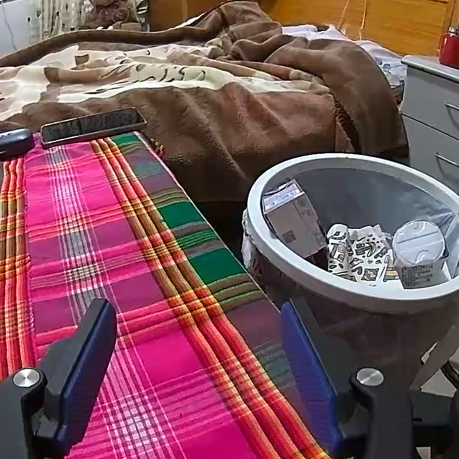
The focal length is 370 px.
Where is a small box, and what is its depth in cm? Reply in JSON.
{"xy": [292, 216], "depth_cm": 28.2}
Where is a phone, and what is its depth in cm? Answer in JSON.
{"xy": [93, 127], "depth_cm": 51.7}
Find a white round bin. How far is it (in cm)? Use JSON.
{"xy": [370, 297], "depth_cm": 22.6}
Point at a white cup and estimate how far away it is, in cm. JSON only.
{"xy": [418, 249], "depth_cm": 26.9}
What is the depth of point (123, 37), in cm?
152.6
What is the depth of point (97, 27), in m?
2.331
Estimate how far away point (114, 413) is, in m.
0.171
